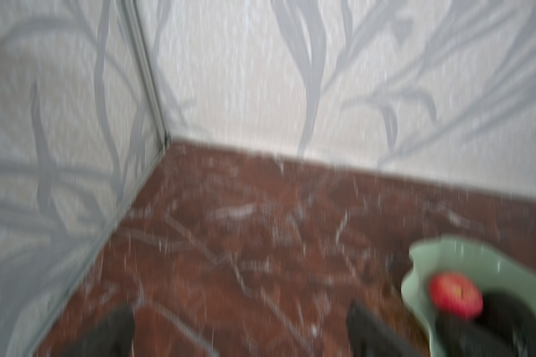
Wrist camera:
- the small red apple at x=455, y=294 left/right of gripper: right
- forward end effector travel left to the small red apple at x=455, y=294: 14.7 centimeters
